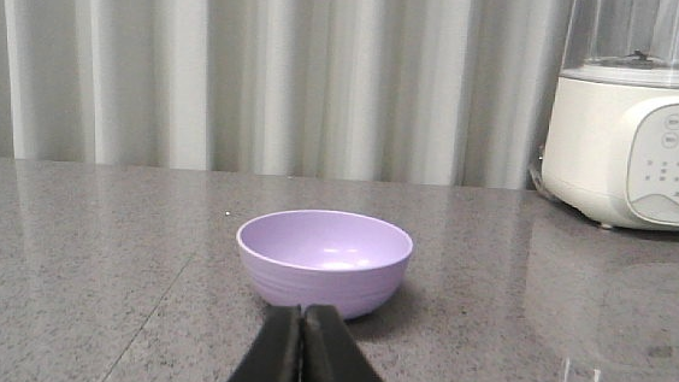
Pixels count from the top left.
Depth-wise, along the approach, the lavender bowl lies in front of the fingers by 245 millimetres.
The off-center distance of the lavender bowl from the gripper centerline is 5 millimetres to the left.
